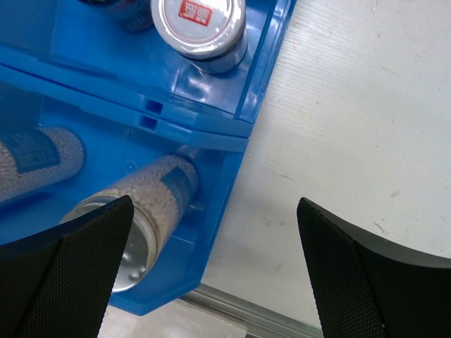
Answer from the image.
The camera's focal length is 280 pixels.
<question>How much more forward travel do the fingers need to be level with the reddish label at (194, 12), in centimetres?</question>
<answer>10.8cm</answer>
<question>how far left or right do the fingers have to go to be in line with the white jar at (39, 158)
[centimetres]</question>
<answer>left: 15.7cm</answer>
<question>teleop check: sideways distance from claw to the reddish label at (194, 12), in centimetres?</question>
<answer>left: 1.4cm</answer>
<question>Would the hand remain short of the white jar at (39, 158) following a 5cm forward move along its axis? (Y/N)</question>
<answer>Y</answer>
